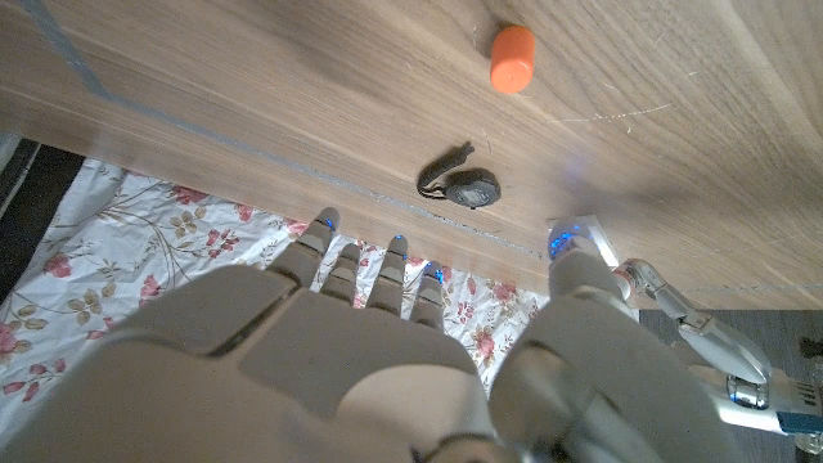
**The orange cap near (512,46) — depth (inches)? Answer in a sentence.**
The orange cap near (512,46) appears at a camera distance of 6.8 in.

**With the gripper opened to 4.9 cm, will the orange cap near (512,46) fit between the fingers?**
Yes.

